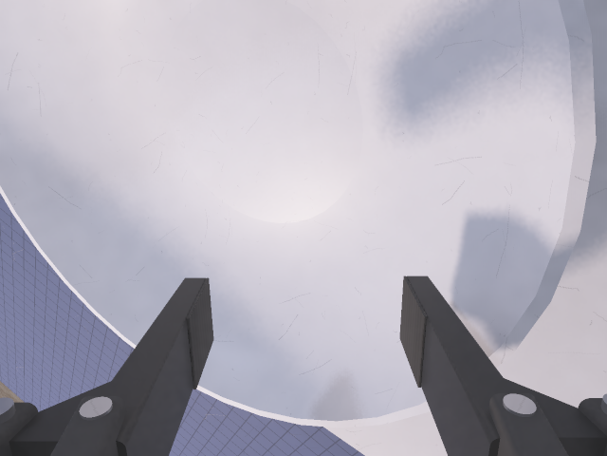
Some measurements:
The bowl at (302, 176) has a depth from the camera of 16 centimetres.
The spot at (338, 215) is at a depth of 16 centimetres.
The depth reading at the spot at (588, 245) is 13 centimetres.
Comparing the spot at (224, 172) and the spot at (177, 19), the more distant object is the spot at (224, 172).
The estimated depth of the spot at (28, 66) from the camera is 16 centimetres.
